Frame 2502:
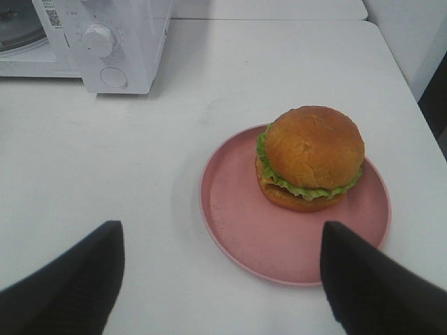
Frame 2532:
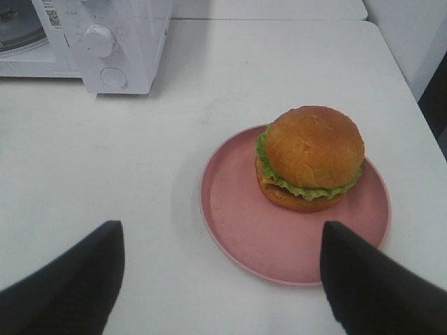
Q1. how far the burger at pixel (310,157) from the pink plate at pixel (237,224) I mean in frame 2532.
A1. Best guess: 11.2cm.

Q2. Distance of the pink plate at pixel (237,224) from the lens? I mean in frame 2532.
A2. It's 38.7cm away.

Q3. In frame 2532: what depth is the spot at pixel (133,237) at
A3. About 38.2cm.

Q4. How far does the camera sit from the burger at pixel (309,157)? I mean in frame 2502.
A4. Maybe 33.8cm.

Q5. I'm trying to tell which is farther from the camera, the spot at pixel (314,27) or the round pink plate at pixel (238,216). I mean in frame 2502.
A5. The spot at pixel (314,27) sits farther back.

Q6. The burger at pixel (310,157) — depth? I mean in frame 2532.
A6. Looks like 33.8cm.

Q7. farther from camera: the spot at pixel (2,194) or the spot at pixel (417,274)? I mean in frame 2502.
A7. My answer is the spot at pixel (2,194).

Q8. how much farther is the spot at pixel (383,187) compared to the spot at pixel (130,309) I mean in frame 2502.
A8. by 5.8cm

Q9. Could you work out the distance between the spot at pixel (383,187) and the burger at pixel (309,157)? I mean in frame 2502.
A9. Just about 11.5cm.

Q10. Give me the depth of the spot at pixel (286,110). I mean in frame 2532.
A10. It's about 51.6cm away.

